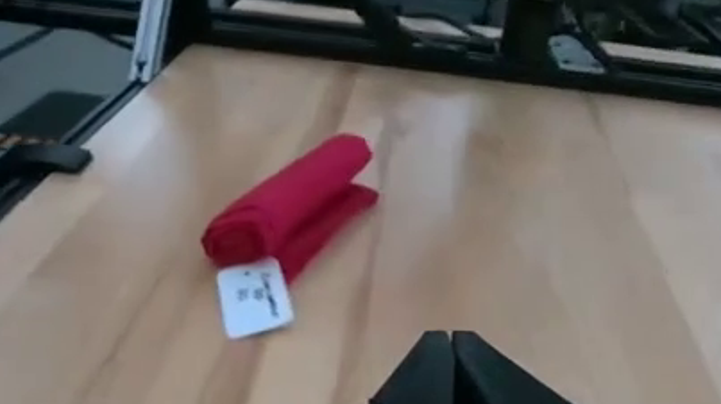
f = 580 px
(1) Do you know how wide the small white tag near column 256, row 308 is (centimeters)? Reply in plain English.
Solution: The estimated width of the small white tag near column 256, row 308 is 3.4 cm.
